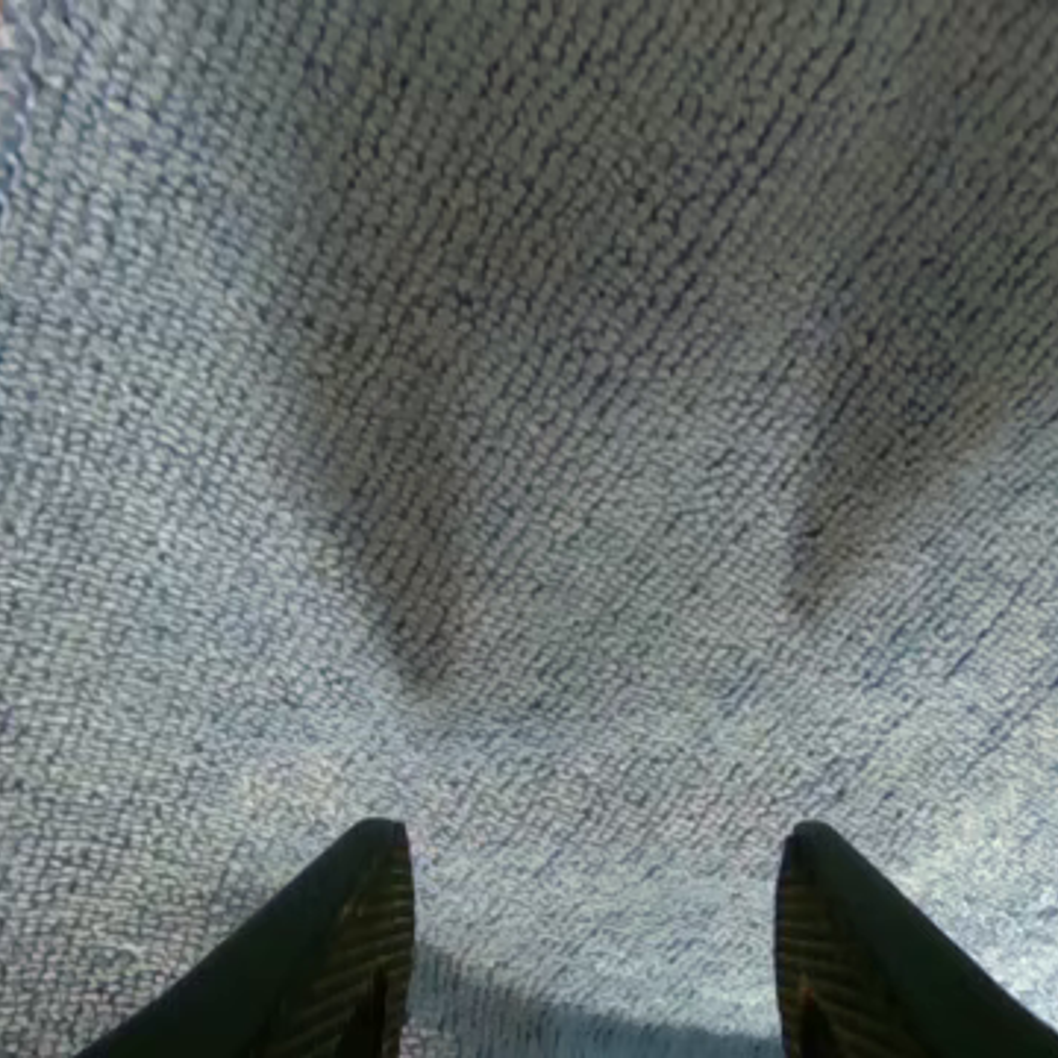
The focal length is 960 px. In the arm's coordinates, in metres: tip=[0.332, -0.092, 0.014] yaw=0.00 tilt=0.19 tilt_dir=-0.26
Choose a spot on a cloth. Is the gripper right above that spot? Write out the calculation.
Cloth: pixel (653, 427)
Spot straight below the gripper: (540, 705)
Gap right in the picture ≈ 0.012 m
Gap up in the picture ≈ 0.036 m
Picture right, in the arm's axes = (cos(yaw), sin(yaw)) = (cos(0.00), sin(0.00)) = (1.000, 0.000)
Picture up, in the arm's axes = (-sin(yaw), cos(yaw)) = (0.000, 1.000)
Move = gap right × picture right + gap up × picture up = 0.012 × (1.000, 0.000) + 0.036 × (0.000, 1.000) = (0.012, 0.036) m
Goal = tip + move = (0.332, -0.092) + (0.012, 0.036) = (0.344, -0.056) m
Distance to move = √(0.012² + 0.036²) = 0.038 m
Lined up (within 0.02 m)? 0.038 ≥ 0.02, so no
